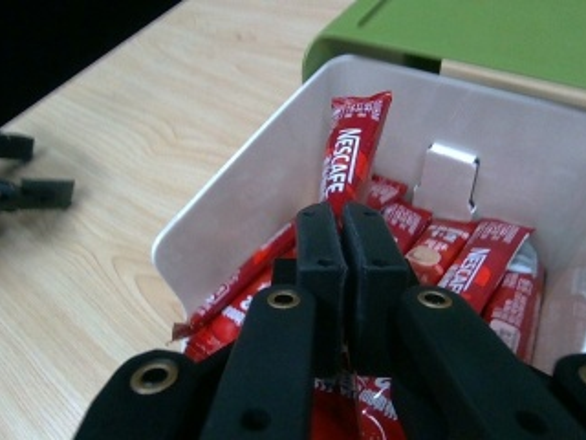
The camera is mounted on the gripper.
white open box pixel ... x=550, y=156
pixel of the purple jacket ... Not in view
